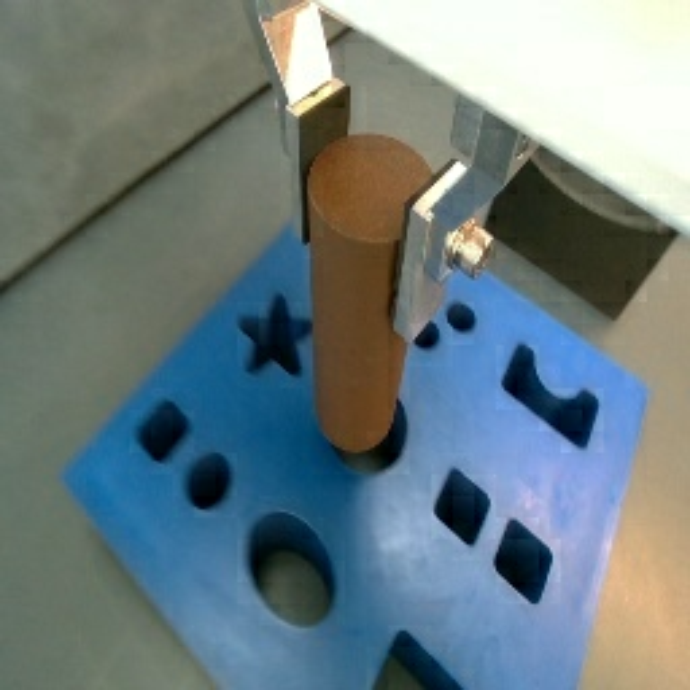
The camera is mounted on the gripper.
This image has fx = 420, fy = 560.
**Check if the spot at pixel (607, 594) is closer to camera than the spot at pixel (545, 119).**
no

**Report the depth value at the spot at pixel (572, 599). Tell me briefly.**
19.1 cm from the camera.

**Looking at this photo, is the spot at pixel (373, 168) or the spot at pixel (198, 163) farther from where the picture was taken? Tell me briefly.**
Farther: the spot at pixel (198, 163)

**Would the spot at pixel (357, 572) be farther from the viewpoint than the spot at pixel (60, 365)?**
no

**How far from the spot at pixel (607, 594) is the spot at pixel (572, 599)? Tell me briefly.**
7.0 cm or so.

